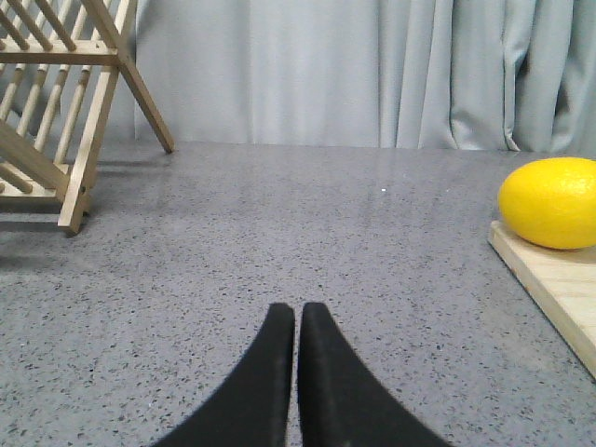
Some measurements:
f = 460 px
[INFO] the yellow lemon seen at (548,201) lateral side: right
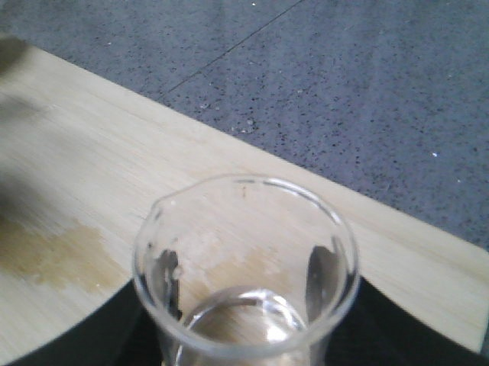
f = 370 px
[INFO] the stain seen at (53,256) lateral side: left
